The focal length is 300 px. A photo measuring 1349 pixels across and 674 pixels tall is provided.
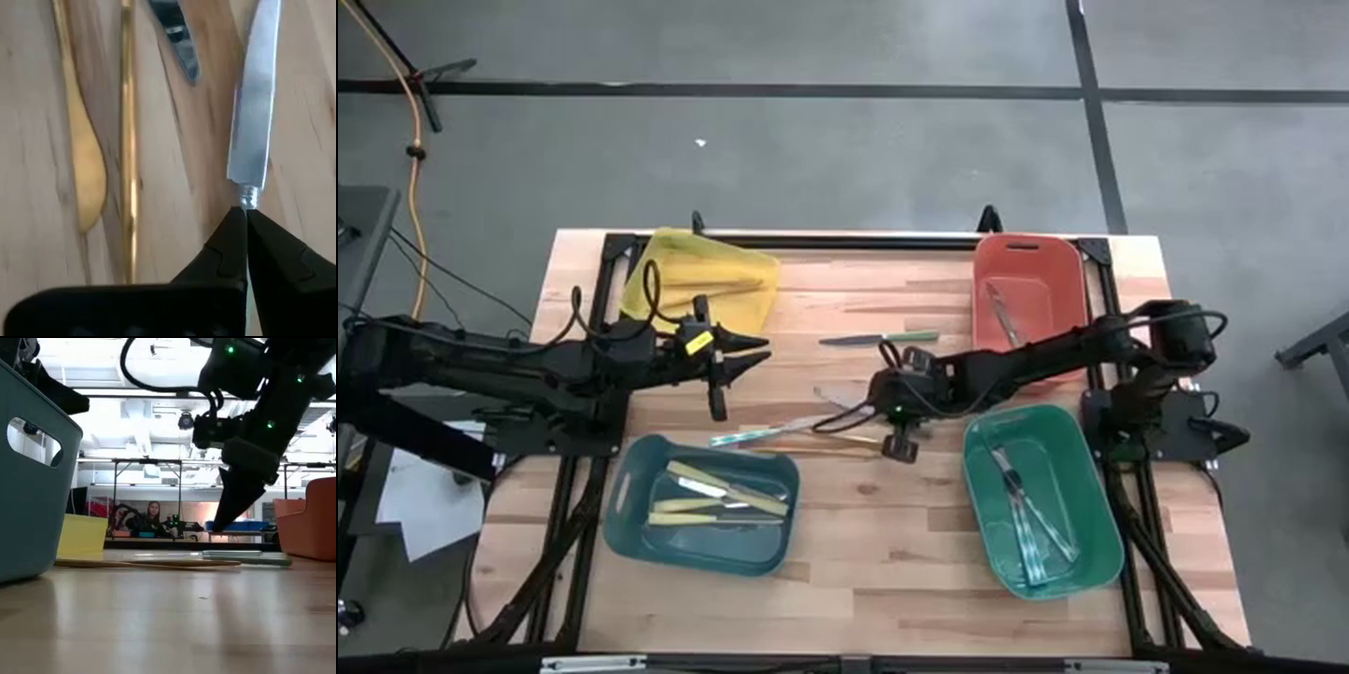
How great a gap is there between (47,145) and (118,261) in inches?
2.60

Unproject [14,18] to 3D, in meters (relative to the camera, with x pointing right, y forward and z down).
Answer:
(-0.078, 0.172, -0.077)

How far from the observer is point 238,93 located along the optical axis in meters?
0.150

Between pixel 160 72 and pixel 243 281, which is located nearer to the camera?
pixel 243 281

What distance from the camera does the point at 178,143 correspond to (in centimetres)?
15.4

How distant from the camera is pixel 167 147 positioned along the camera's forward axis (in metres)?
0.154

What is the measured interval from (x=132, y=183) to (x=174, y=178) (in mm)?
20

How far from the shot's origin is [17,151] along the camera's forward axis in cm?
16.1

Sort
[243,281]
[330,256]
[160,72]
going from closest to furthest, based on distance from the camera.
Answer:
[243,281] < [330,256] < [160,72]

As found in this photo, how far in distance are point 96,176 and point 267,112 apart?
9.0 cm

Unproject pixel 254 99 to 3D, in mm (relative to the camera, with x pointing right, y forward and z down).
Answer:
(44, 148, -35)

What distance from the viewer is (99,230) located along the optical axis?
15.1 cm

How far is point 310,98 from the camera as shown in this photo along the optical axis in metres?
0.151

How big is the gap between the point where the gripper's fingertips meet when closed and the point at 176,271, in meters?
0.057

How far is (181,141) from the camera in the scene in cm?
15.4

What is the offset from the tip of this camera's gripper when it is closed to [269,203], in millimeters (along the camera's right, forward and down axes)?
(20, 40, -1)

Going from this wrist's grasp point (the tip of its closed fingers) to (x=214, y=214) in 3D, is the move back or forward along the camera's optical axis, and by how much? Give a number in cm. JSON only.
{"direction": "forward", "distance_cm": 4.2}

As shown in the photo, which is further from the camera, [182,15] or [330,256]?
[182,15]

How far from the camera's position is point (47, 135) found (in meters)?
0.161

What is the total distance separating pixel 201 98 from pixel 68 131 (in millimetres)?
68

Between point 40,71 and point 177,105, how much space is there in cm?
7.1

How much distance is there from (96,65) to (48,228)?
84mm

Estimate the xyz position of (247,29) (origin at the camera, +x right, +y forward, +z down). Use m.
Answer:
(0.044, 0.159, -0.076)

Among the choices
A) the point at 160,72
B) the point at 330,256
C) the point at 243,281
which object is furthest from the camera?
the point at 160,72

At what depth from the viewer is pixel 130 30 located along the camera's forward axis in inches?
6.49

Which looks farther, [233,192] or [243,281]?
[233,192]

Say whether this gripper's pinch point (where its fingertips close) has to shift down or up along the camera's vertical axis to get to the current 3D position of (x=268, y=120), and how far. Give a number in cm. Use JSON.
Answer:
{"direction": "up", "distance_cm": 4.3}
